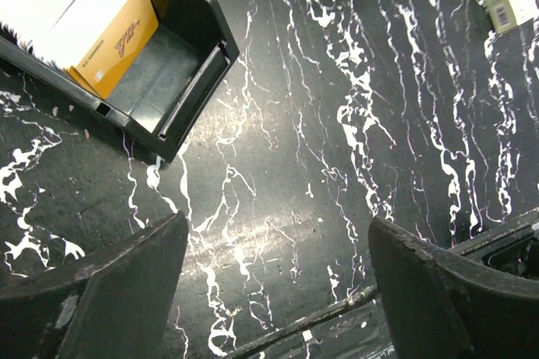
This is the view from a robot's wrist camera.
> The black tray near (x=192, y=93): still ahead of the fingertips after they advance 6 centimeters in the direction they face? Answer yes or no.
Yes.
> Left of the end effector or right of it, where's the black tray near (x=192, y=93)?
Left.
